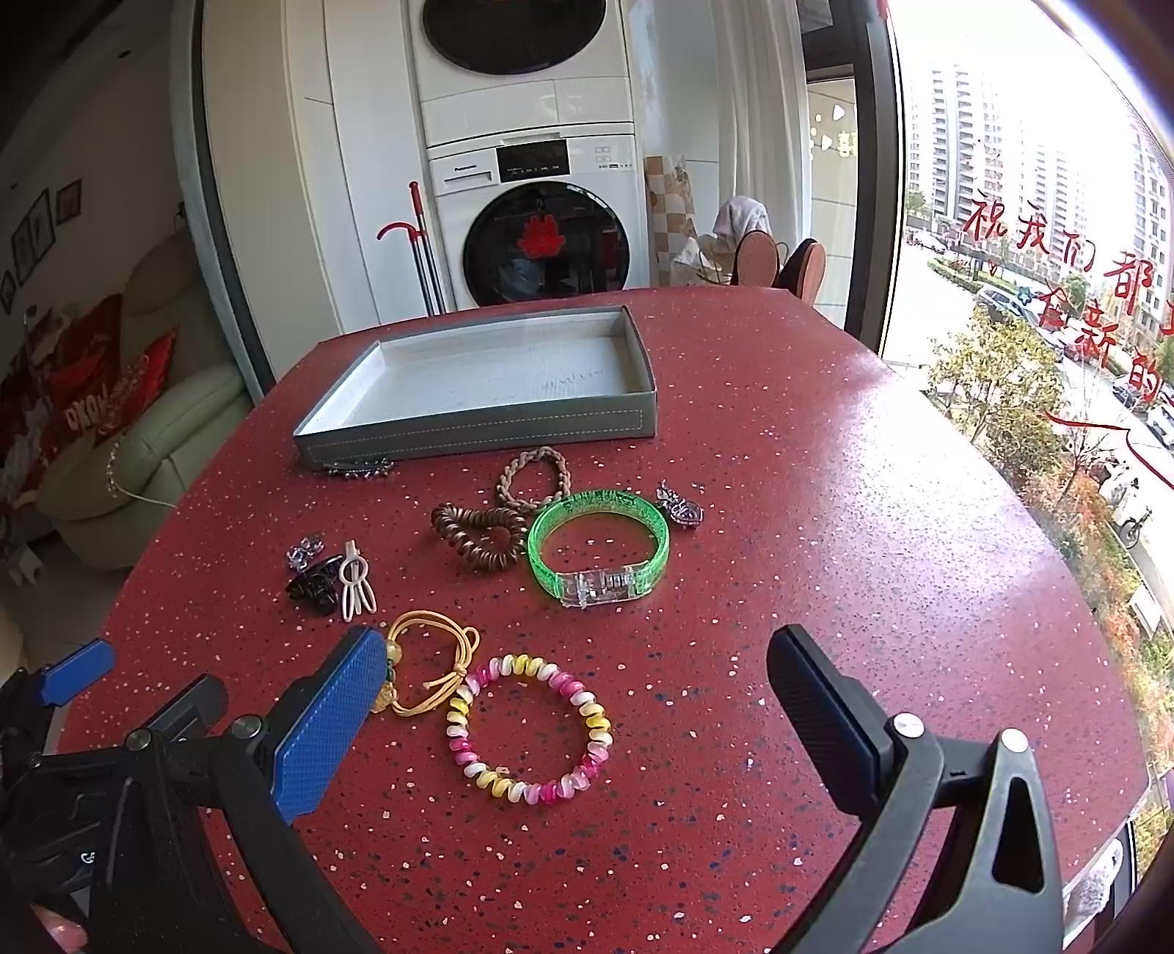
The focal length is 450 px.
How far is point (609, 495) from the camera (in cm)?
26.2
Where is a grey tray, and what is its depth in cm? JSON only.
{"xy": [476, 429], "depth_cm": 31.5}
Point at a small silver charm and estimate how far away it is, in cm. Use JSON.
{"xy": [681, 505], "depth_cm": 25.8}
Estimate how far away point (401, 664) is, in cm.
20.0
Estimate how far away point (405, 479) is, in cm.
31.3
